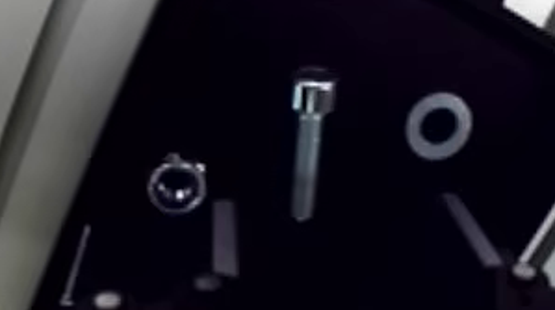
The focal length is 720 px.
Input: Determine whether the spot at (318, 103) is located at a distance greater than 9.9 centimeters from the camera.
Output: Yes.
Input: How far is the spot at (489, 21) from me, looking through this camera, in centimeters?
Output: 22 centimeters.
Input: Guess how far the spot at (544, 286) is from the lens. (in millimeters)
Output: 137 millimeters.
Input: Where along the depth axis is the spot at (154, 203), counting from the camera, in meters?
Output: 0.22 meters.
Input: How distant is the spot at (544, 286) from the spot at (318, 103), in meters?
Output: 0.10 meters.
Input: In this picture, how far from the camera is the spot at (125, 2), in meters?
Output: 0.21 meters.
